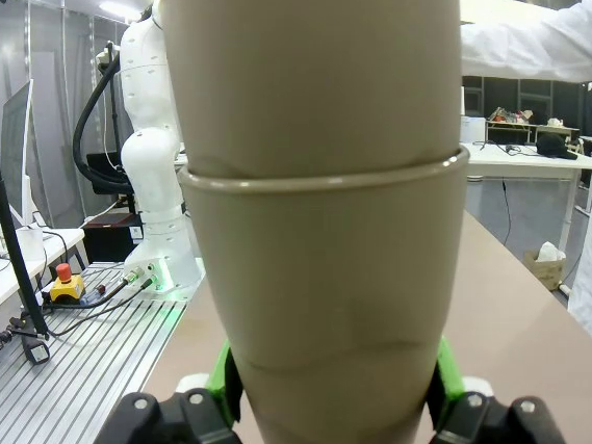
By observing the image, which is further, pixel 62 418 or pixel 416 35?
pixel 62 418

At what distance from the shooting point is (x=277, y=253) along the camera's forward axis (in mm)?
69

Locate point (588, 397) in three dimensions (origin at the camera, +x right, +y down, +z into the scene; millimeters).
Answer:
(335, 202, 296)

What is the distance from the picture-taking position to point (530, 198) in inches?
99.78

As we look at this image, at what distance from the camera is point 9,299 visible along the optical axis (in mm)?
735

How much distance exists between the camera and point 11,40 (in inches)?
96.51

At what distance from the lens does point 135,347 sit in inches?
26.73

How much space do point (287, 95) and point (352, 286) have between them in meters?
0.038

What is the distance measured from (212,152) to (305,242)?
24mm

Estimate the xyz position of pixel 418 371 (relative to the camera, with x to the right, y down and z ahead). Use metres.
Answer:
(0.032, 0.039, 0.088)

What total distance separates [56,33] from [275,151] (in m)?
4.500

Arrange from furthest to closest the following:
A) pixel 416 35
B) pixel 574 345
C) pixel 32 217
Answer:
pixel 32 217 → pixel 574 345 → pixel 416 35

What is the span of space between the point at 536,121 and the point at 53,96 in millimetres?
7368

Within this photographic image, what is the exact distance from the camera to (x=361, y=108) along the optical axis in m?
0.059

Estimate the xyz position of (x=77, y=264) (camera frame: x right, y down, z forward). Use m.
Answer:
(-1.499, 0.285, 2.233)

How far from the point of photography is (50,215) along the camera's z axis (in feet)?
10.997

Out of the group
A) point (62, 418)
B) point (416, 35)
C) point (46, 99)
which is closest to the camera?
point (416, 35)

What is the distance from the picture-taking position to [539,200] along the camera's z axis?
2.471 metres

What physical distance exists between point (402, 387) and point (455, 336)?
43.0 centimetres

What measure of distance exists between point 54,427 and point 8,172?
0.770 meters

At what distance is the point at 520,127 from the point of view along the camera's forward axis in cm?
524.6

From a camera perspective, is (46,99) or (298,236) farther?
(46,99)
